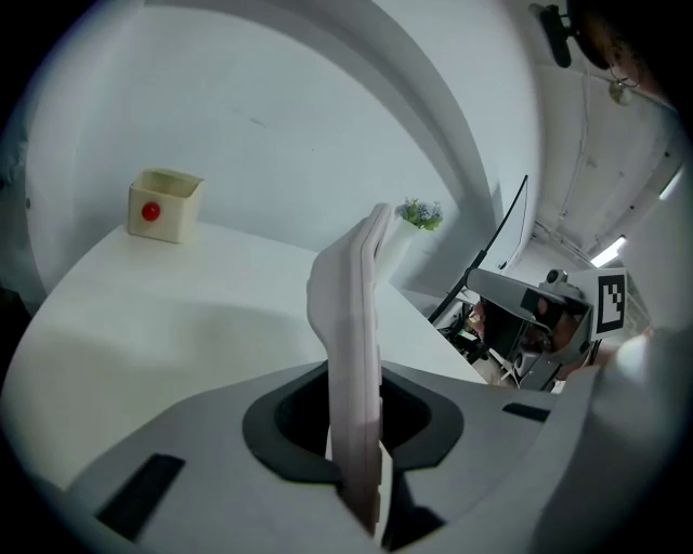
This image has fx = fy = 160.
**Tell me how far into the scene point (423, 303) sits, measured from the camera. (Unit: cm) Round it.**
about 151 cm

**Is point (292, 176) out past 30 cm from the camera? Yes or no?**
yes

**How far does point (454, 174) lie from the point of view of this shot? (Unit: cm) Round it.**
about 73 cm

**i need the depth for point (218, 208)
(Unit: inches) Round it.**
about 15 in

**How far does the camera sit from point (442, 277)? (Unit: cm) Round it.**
about 137 cm

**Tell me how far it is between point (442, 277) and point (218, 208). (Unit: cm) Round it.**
about 161 cm

